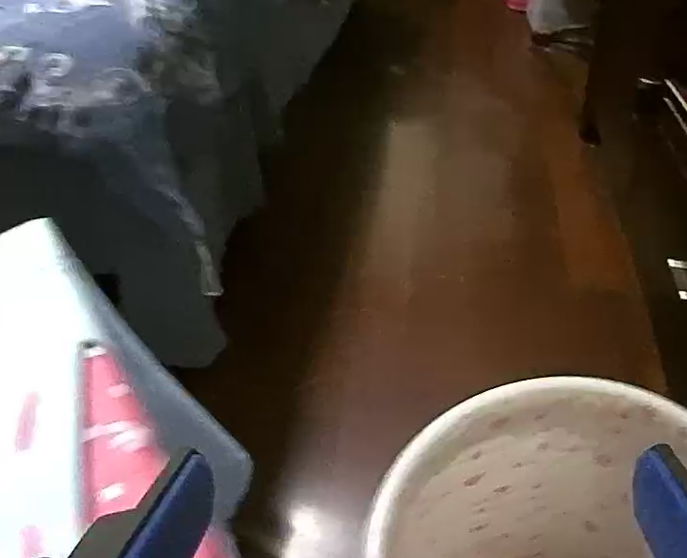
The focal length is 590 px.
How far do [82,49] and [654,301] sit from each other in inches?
34.26

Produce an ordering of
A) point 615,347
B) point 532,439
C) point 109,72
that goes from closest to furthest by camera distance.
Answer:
1. point 532,439
2. point 109,72
3. point 615,347

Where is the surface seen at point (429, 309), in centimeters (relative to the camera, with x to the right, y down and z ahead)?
(13.9, 5.0, 94.1)

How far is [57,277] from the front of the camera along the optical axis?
0.939 ft

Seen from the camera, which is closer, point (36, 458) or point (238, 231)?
point (36, 458)

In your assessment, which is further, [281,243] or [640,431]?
[281,243]

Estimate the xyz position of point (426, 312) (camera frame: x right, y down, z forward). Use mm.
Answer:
(132, 54, 937)

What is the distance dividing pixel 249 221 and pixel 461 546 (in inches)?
32.53

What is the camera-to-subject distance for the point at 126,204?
51.5 cm

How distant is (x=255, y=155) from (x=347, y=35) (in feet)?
4.02

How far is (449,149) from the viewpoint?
1319 mm

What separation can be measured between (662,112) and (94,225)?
2.696ft

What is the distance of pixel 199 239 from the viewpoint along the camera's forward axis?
0.55m

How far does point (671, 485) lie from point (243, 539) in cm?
66.3

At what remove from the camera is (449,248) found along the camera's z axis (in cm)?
105.5

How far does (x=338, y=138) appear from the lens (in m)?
1.36

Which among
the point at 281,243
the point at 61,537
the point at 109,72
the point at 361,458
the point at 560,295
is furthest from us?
the point at 281,243

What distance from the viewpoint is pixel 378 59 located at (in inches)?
68.30

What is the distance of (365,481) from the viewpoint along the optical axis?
2.361ft

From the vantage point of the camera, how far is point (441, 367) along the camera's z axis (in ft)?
2.80

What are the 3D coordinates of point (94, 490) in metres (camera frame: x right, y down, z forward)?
(-0.094, 0.076, 0.193)

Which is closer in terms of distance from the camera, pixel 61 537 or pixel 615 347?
pixel 61 537

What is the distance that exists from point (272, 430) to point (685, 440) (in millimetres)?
585
